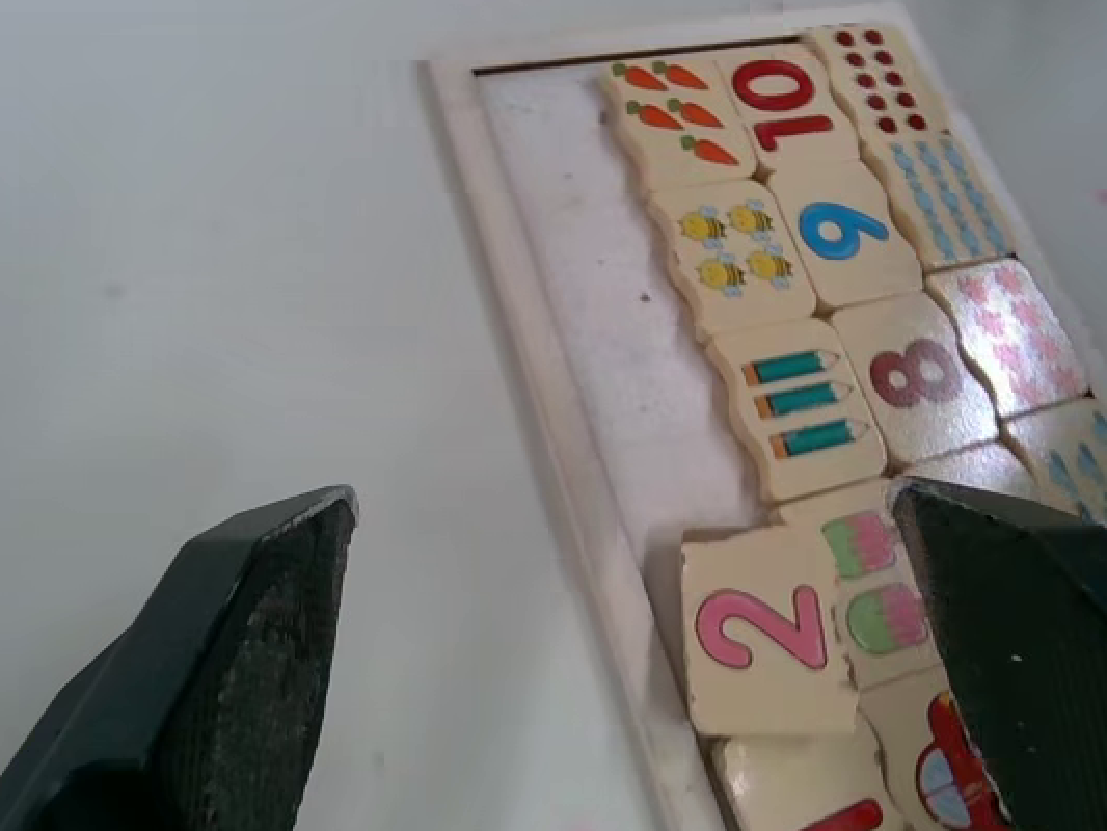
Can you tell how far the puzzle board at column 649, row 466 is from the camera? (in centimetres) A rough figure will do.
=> 16
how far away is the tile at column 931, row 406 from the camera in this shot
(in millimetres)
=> 169
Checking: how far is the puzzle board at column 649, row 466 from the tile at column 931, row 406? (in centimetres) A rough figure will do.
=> 6
